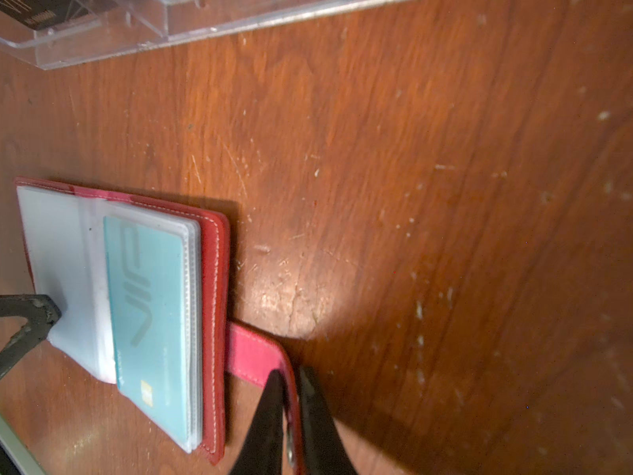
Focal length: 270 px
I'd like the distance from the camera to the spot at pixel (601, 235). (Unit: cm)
6.2

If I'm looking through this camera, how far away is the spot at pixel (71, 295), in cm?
12.9

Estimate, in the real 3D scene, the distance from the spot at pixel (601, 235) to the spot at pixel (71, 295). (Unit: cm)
20.3

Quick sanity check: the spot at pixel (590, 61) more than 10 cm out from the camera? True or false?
False

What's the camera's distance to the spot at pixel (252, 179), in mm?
91

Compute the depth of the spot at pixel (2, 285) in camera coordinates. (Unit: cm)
19.4

